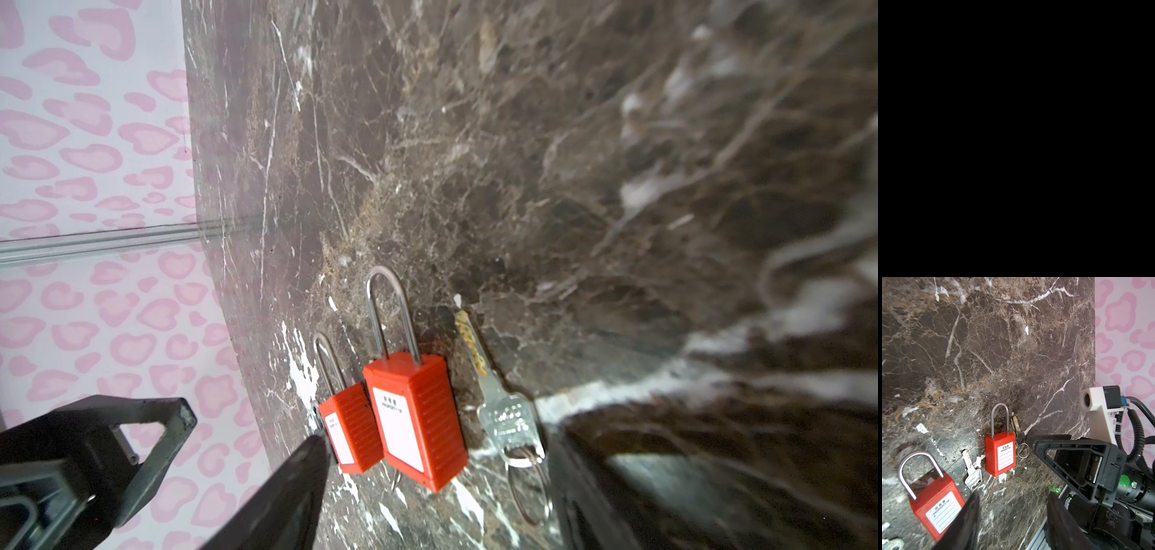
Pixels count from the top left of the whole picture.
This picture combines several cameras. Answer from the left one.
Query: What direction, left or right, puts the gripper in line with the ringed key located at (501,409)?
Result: Right
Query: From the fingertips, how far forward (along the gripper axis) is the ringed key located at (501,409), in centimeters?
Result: 1.8 centimeters
